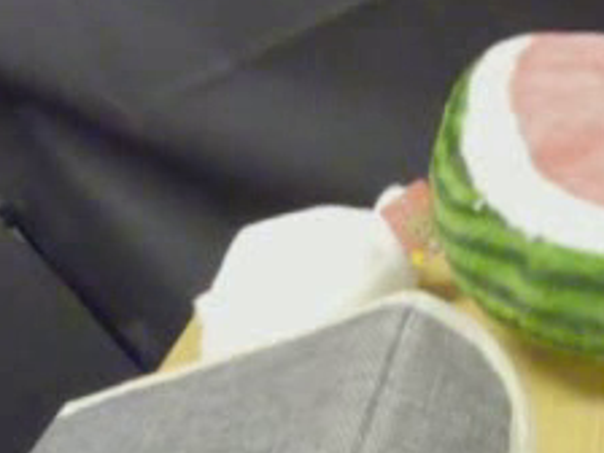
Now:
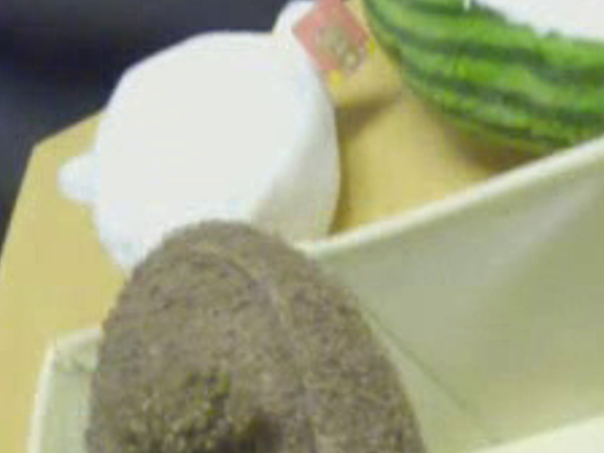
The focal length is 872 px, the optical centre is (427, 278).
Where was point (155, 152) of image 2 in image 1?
[251, 303]
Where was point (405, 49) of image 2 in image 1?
[443, 240]
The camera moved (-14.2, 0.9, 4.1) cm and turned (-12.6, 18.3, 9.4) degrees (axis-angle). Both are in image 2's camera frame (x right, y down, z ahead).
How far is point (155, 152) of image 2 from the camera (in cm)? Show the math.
Same point in image 1: (251, 303)
Lens distortion: too large to triangulate
Depth ≈ 42.2 cm
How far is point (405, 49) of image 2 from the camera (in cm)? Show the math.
Same point in image 1: (443, 240)
Lens distortion: too large to triangulate
Depth ≈ 40.4 cm
